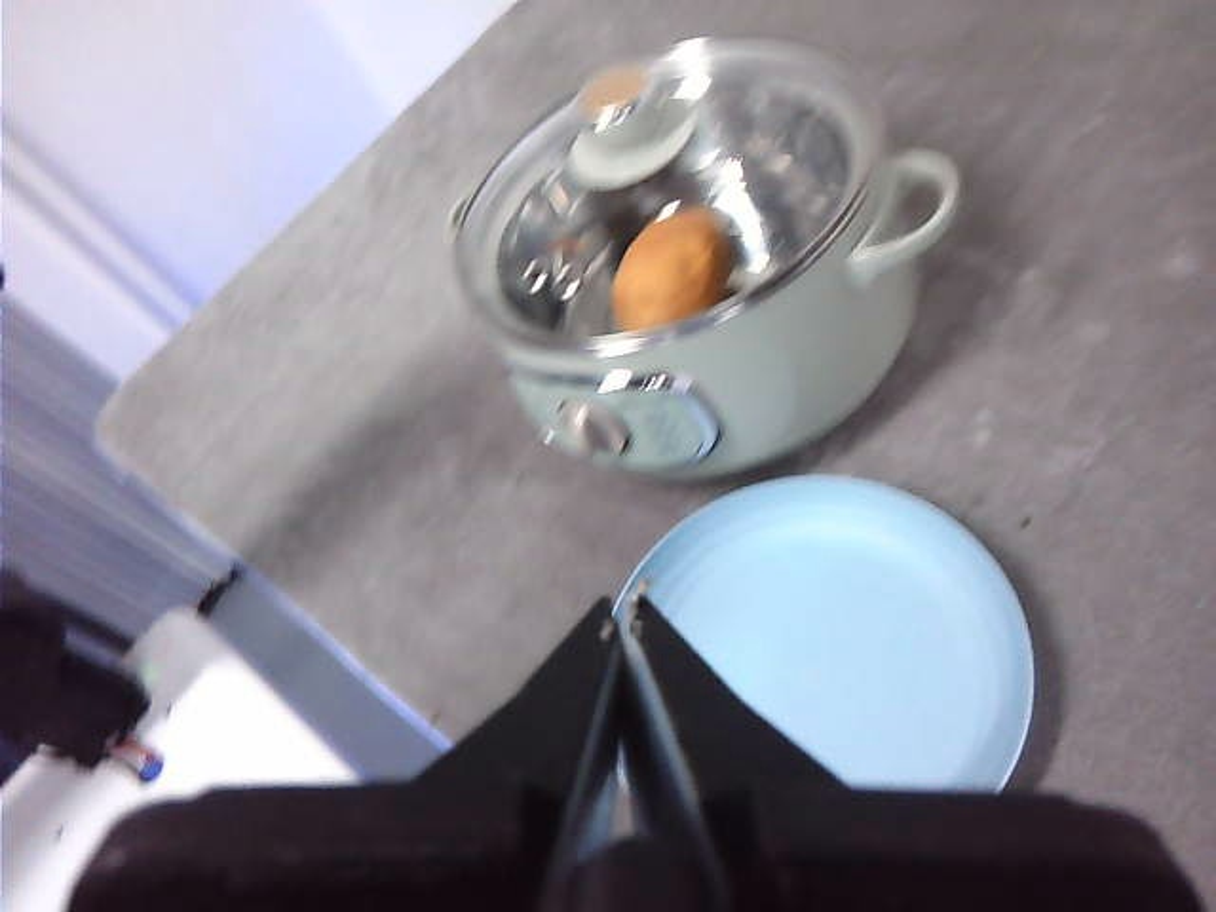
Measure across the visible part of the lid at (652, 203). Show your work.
Physical size ≈ 22.6 cm
Opposite edges: (490, 316), (843, 72)
Size in pixels = √((843 - 490)² + (316 - 72)²) = 429 px
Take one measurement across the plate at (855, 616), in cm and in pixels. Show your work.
Physical size ≈ 18.7 cm
Opposite edges: (713, 502), (1020, 748)
Size in pixels = √((1020 - 713)² + (748 - 502)²) = 393 px
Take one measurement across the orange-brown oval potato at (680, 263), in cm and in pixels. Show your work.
Physical size ≈ 6.8 cm
Opposite edges: (614, 284), (729, 249)
Size in pixels = √((729 - 614)² + (284 - 249)²) = 120 px
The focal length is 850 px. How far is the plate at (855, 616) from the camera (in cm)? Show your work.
Depth = focal length · physical size / size in pixels = 850 · 18.7 / 393 = 40.4 cm
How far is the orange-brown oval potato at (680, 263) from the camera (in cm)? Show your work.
Depth = focal length · physical size / size in pixels = 850 · 6.8 / 120 = 48.2 cm
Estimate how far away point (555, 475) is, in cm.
55.4
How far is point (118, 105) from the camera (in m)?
1.277
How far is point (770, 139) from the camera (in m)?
0.506
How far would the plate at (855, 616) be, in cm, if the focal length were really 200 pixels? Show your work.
Depth = focal length · physical size / size in pixels = 200 · 18.7 / 393 = 9.5 cm
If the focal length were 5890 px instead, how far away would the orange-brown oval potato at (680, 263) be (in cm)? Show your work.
Depth = focal length · physical size / size in pixels = 5890 · 6.8 / 120 = 333.8 cm
